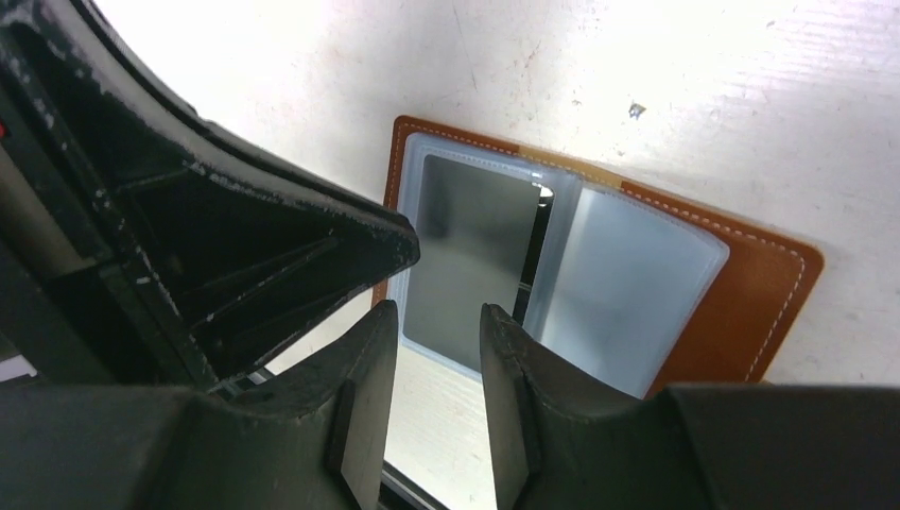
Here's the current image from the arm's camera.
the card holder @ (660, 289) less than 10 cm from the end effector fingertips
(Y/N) Y
